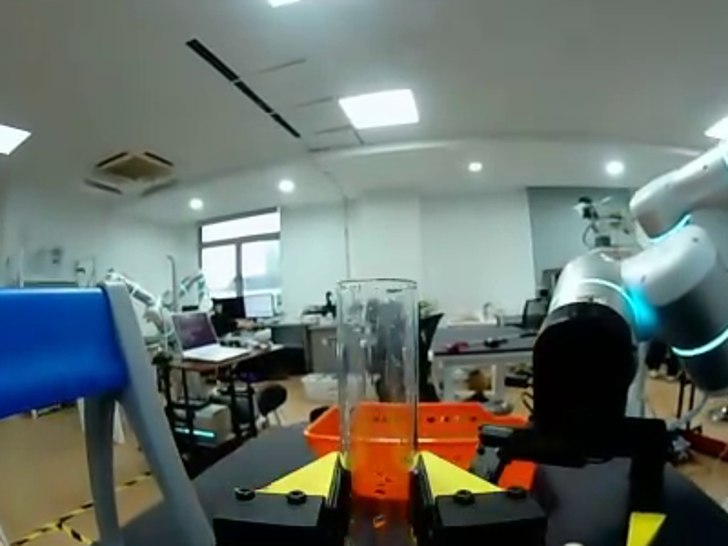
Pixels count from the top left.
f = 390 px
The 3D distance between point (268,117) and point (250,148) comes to 0.72 meters.
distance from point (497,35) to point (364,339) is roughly 2.66 meters
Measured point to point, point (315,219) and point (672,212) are 5.16 meters apart.
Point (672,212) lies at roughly 0.52 meters from the camera.
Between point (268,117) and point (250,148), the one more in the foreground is point (268,117).
